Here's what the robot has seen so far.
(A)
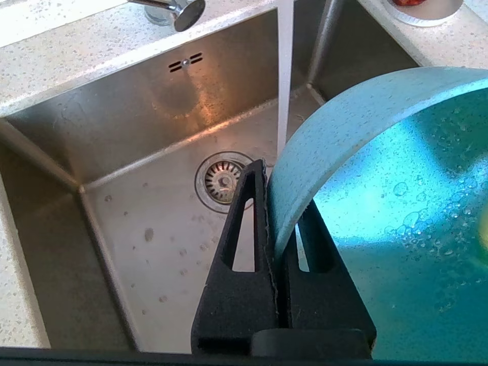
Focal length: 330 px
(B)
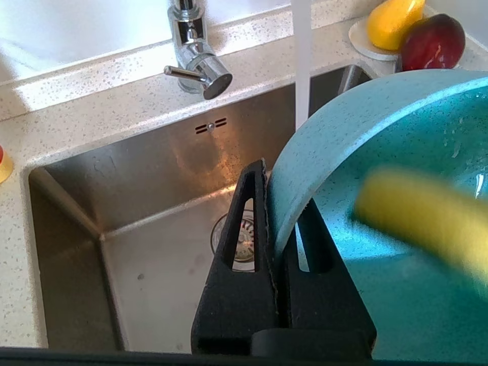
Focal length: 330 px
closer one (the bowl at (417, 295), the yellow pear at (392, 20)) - the bowl
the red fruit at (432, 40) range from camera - 16.3 inches
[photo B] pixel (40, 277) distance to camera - 13.3 inches
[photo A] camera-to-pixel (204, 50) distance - 17.8 inches
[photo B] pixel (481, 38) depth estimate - 18.1 inches
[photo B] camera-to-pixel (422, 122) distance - 5.3 inches
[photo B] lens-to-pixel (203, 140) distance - 20.0 inches
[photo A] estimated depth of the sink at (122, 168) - 22.0 inches
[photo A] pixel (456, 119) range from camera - 5.1 inches
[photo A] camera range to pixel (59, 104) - 15.9 inches
